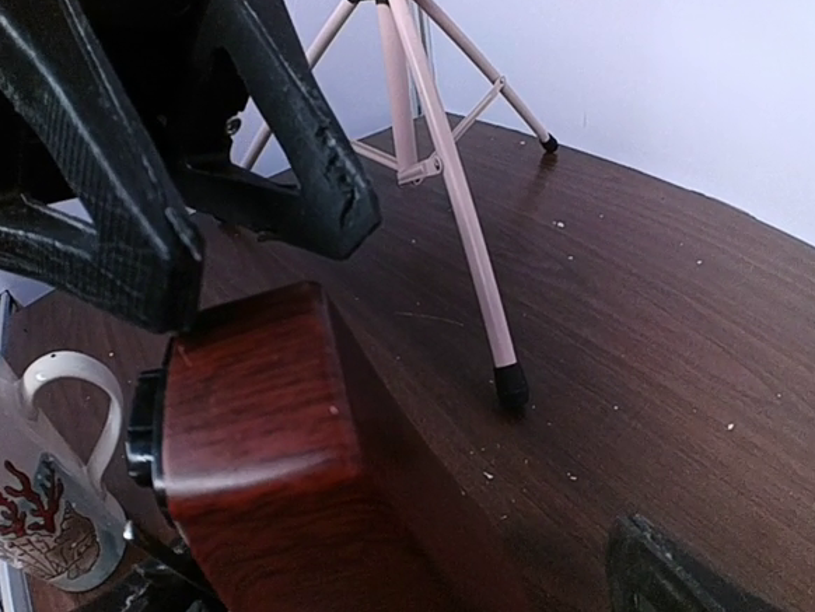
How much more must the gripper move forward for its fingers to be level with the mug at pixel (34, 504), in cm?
Looks like 4.7 cm.
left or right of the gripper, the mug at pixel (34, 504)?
Left, judging by the image.
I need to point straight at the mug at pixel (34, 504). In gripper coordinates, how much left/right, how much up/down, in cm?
To center the mug at pixel (34, 504) on the tool axis, the gripper moves 18.0 cm to the left and 6.7 cm down.
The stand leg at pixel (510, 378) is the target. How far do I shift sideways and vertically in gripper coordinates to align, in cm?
It's 5.8 cm to the right and 6.6 cm down in the gripper's frame.
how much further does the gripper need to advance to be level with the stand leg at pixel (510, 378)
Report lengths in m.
0.172 m ahead.
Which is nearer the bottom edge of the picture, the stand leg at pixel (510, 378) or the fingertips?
The fingertips are nearer the bottom of the picture than the stand leg at pixel (510, 378).
